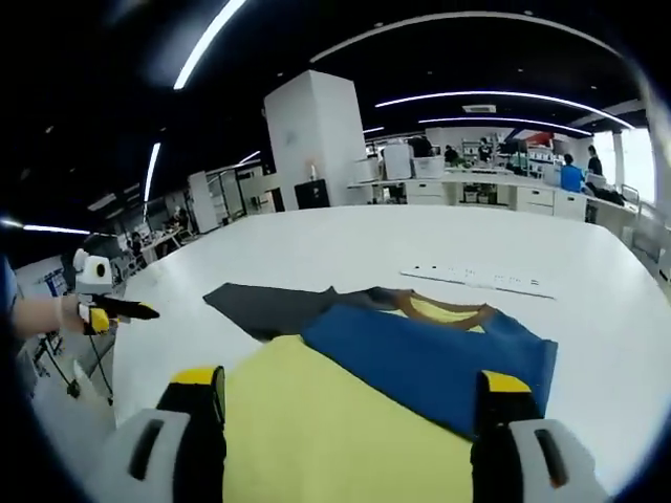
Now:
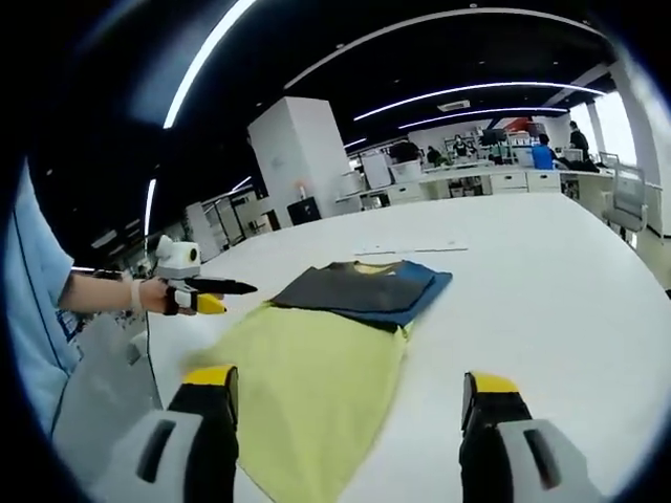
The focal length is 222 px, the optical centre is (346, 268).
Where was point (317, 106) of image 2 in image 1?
[341, 85]
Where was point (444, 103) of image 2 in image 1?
[469, 104]
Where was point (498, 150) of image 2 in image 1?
[518, 160]
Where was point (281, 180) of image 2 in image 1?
[292, 158]
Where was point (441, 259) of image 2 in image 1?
[533, 310]
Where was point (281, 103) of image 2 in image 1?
[304, 76]
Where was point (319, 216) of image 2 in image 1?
[327, 202]
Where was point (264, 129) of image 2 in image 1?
[281, 102]
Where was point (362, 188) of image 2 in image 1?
[378, 177]
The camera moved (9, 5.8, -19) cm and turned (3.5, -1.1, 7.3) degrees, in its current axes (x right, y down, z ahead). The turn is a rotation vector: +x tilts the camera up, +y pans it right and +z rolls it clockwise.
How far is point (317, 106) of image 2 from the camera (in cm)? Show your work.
Match in image 1: (341, 85)
Lens distortion: too large to triangulate
Depth by eye ≈ 268.3 cm
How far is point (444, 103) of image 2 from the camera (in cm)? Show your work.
Match in image 1: (469, 104)
Lens distortion: too large to triangulate
Depth by eye ≈ 407.0 cm
